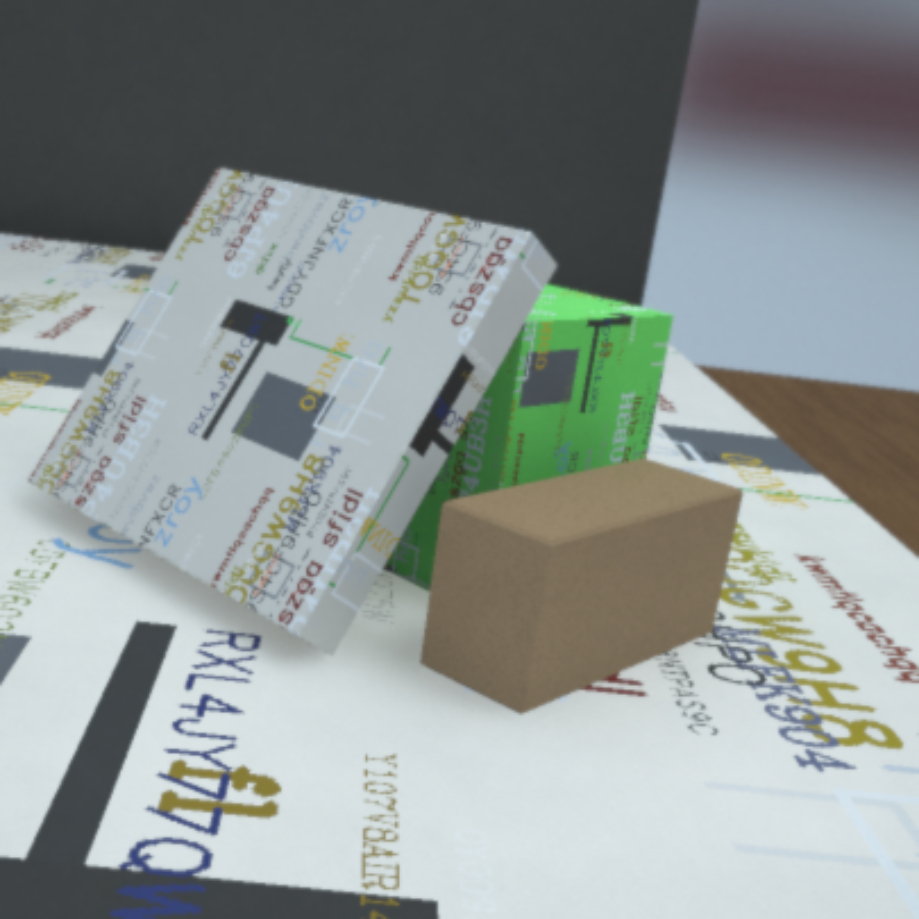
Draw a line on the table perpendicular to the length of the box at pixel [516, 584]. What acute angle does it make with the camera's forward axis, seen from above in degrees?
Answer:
50°
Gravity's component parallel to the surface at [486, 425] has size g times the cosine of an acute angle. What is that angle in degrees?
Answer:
0°
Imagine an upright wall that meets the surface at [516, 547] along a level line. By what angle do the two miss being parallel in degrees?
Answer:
0°
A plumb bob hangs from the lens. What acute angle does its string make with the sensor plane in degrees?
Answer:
15°
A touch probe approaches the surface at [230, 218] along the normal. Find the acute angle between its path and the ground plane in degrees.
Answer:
34°
